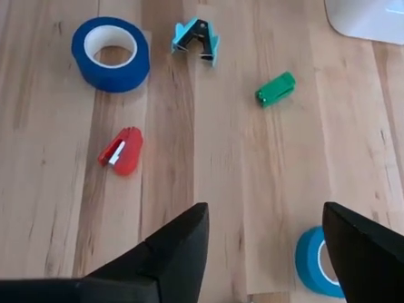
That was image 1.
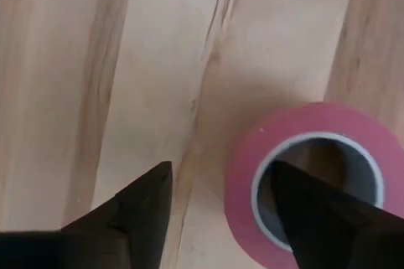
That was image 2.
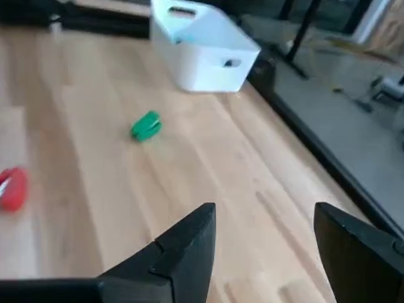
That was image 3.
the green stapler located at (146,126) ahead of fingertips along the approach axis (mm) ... 251
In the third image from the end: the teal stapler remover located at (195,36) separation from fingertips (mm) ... 237
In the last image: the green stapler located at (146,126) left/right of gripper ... left
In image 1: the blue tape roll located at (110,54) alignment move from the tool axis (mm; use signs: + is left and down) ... 135, -55
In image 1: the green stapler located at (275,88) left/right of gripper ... right
